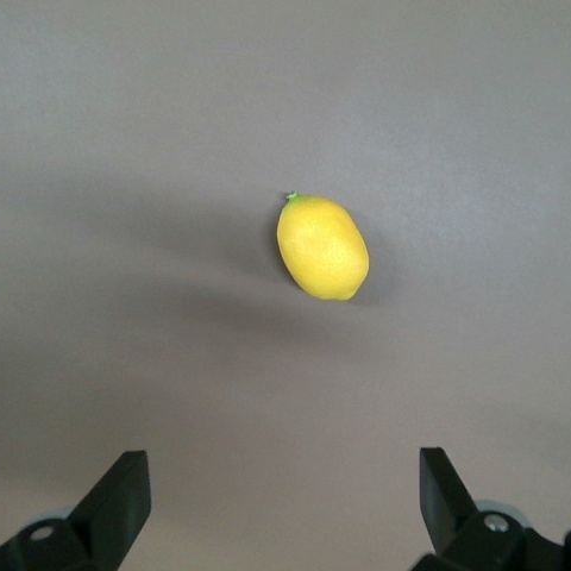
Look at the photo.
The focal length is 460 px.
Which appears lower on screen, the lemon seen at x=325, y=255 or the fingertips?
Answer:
the fingertips
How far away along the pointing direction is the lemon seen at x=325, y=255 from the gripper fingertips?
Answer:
0.185 metres
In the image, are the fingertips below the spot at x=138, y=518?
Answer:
no
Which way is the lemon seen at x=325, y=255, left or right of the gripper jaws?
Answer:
right
